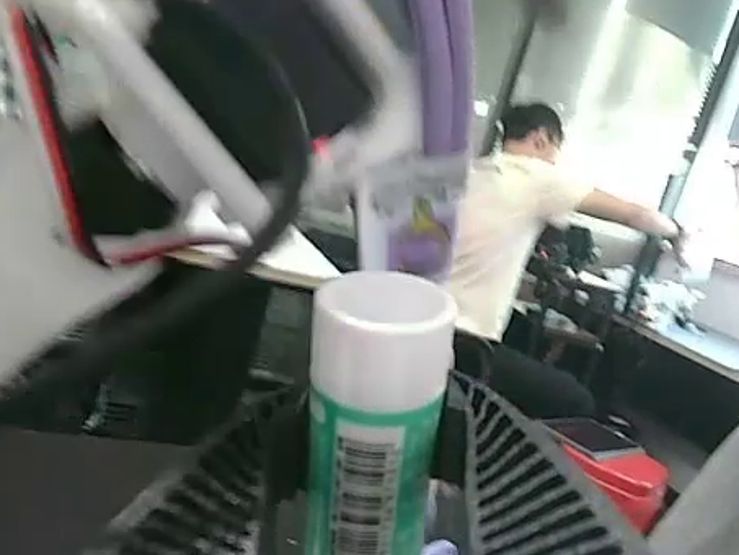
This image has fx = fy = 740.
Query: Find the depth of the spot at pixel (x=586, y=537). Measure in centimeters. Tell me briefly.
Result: Approximately 8.8 cm.
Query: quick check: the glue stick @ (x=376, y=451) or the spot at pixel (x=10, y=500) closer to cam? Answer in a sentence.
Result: The glue stick @ (x=376, y=451) is the nearer one.
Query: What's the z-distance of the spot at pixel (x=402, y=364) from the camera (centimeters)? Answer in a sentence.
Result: The spot at pixel (x=402, y=364) sits about 10.7 cm away.
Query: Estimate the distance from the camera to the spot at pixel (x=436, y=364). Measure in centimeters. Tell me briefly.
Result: 11.0 cm from the camera.
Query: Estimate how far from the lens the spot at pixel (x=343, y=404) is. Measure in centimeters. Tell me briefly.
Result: 11.0 cm or so.
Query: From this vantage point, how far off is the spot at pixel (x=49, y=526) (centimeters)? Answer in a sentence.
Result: It's 50.0 cm away.
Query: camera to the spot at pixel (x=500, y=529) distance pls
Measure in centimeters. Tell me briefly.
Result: Roughly 9.0 cm.
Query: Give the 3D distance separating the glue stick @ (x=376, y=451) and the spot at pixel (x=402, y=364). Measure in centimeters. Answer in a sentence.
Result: They're about 1.5 cm apart.
